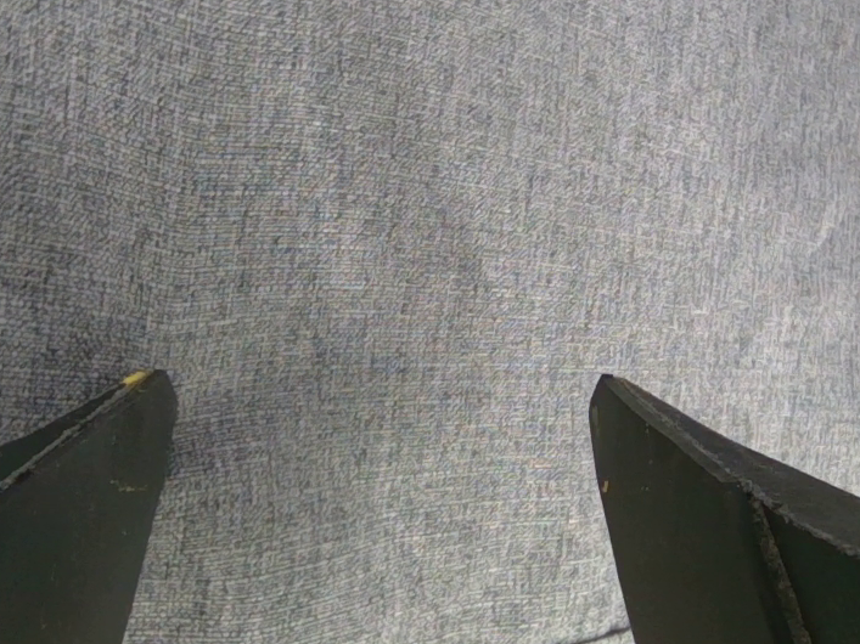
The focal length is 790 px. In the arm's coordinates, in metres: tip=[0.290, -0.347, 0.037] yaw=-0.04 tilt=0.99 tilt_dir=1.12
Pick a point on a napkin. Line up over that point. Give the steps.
Napkin: at (360, 126)
Spot straight below the gripper: (314, 383)
Gap right in the image ~ 0.009 m
Gap up in the image ~ 0.056 m
Image right, in the arm's axes = (cos(yaw), sin(yaw)) = (cos(-0.04), sin(-0.04)) = (0.999, -0.040)
Image up, in the arm's axes = (-sin(yaw), cos(yaw)) = (0.040, 0.999)
Move = gap right * image right + gap up * image up = 0.009 * (0.999, -0.040) + 0.056 * (0.040, 0.999) = (0.011, 0.056) m
Target = tip + move = (0.290, -0.347) + (0.011, 0.056) = (0.301, -0.291) m
Length of the move = sqrt(0.011**2 + 0.056**2) = 0.057 m
Lined up to begin with (within 0.02 m)? 0.057 >= 0.02, so no
